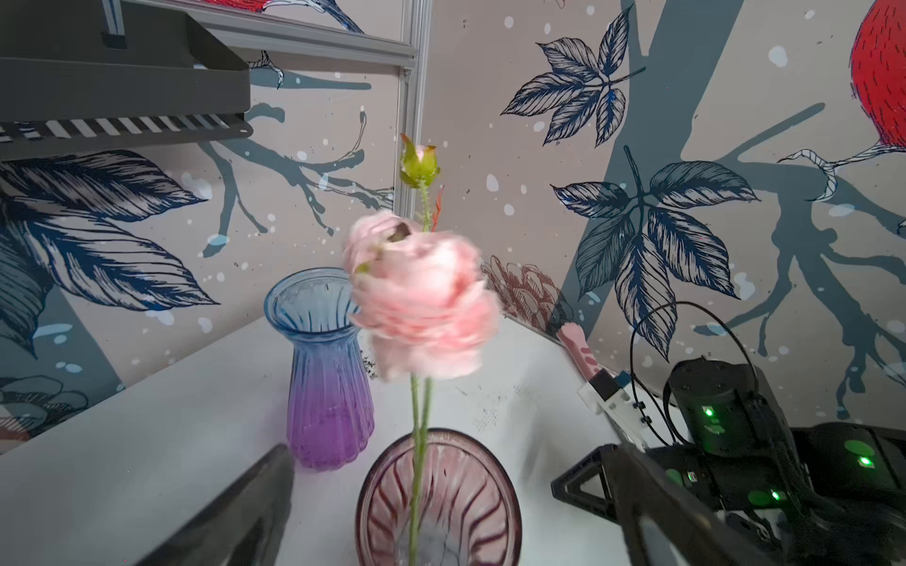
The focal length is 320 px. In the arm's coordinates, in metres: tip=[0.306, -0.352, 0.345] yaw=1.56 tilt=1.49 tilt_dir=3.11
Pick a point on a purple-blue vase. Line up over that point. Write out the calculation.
Purple-blue vase: at (326, 391)
Going straight down, the gripper lands: below the image
Gap right in the image ~ -0.104 m
Gap up in the image ~ 0.181 m
Image right, in the arm's axes = (cos(yaw), sin(yaw)) = (cos(1.56), sin(1.56)) = (0.011, 1.000)
Image up, in the arm's axes = (-sin(yaw), cos(yaw)) = (-1.000, 0.011)
Move = gap right * image right + gap up * image up = -0.104 * (0.011, 1.000) + 0.181 * (-1.000, 0.011) = (-0.182, -0.102) m
Goal = tip + move = (0.306, -0.352) + (-0.182, -0.102) = (0.124, -0.454) m
Length of the move = sqrt((-0.182)**2 + (-0.102)**2) = 0.209 m
Already lined up (within 0.02 m)? 0.209 >= 0.02, so no
